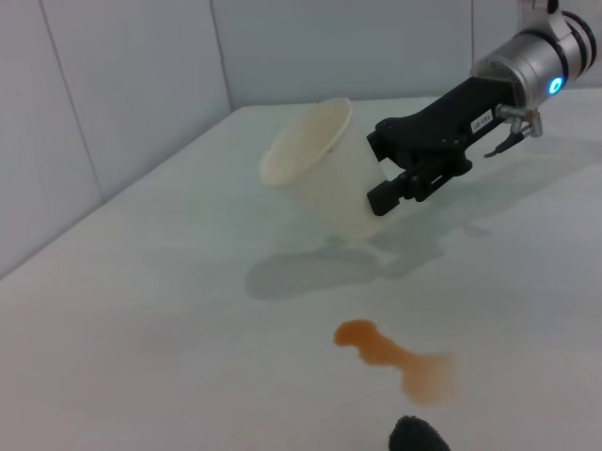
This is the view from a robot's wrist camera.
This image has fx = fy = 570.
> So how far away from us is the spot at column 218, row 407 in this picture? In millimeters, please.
Approx. 329 millimeters
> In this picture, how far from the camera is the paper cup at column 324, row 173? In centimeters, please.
Approx. 38.0 centimeters
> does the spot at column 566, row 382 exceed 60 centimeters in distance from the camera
No
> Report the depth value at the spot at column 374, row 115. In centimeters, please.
Approx. 81.1 centimeters
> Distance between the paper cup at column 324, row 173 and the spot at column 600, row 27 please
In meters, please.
Approx. 0.241 meters
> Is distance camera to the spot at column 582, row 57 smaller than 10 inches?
No
